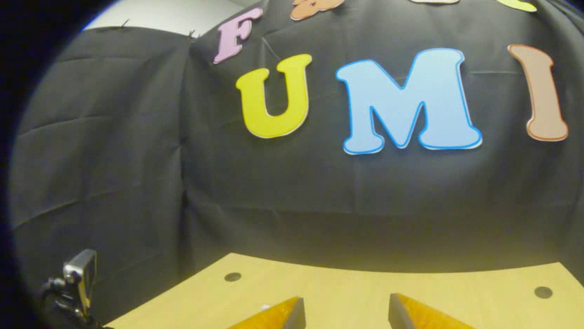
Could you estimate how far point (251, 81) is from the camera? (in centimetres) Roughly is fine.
About 78 cm.
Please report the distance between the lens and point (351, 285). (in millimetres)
It's roughly 470 mm from the lens.
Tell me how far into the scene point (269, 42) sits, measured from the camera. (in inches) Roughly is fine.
Somewhere near 30 in.
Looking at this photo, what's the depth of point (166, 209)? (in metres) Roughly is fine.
Approximately 0.85 m.
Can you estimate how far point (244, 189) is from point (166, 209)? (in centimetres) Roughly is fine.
It's about 40 cm.
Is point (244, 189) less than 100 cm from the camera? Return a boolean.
true
